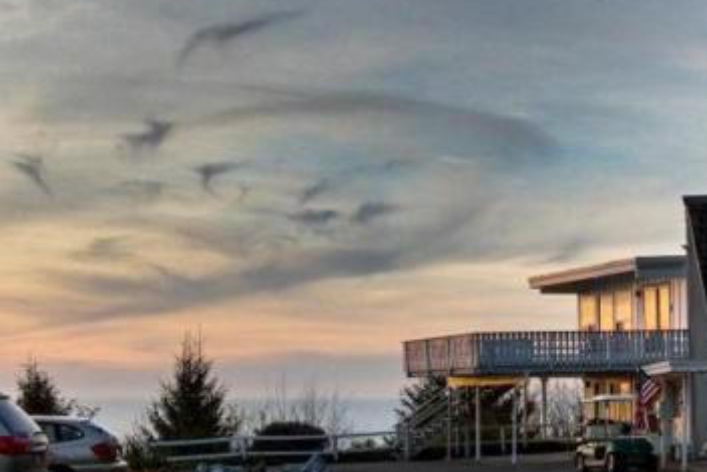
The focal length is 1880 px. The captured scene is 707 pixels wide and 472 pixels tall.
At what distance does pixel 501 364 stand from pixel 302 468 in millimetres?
13832

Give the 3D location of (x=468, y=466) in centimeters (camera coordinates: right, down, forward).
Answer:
(322, 645, 5231)

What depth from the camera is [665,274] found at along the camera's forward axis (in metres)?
61.4

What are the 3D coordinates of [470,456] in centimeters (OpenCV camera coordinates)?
(393, 740, 6271)

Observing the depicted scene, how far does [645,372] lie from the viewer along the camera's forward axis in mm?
52761

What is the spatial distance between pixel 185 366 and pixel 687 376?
574 inches

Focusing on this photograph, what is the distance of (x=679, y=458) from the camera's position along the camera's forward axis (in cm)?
5464

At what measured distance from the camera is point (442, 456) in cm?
6243

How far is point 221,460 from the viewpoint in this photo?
49.1 meters

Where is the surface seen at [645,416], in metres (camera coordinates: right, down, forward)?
(8.82, 5.46, 56.27)

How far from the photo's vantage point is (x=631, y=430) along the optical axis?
53.9 metres

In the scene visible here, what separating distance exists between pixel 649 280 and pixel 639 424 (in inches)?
267

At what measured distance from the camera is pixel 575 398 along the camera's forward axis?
75106 millimetres

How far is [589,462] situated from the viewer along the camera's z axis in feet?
157

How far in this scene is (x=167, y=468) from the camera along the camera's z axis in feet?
159

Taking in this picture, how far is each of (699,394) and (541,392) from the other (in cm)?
1478
